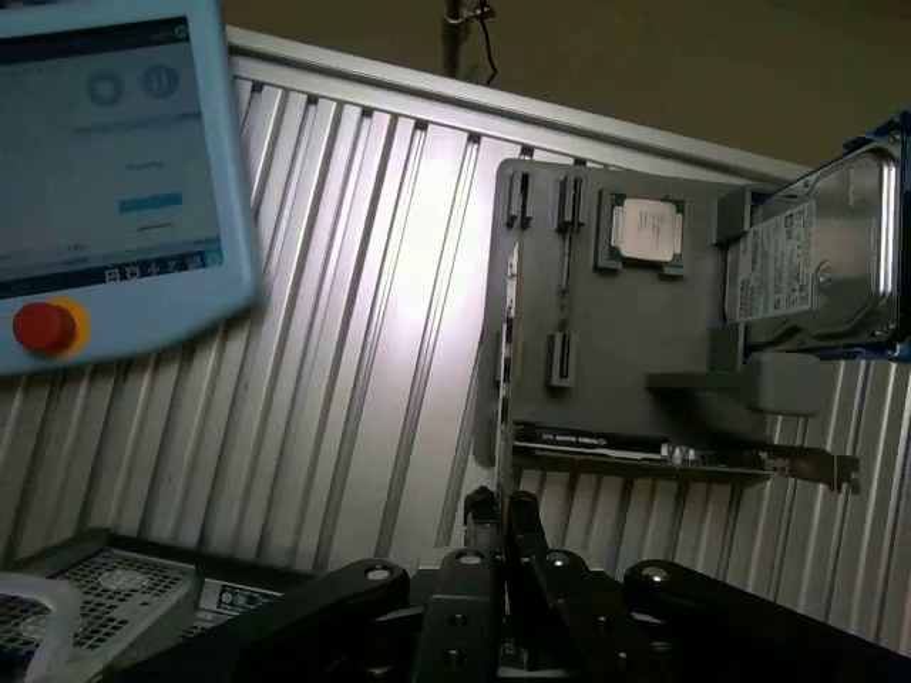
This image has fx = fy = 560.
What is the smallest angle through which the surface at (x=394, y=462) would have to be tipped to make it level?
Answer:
roughly 0 degrees
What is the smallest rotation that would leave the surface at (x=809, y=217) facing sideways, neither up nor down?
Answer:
roughly 0 degrees
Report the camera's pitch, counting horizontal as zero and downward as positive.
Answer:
roughly 84 degrees
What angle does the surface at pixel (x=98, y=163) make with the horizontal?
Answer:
roughly 3 degrees
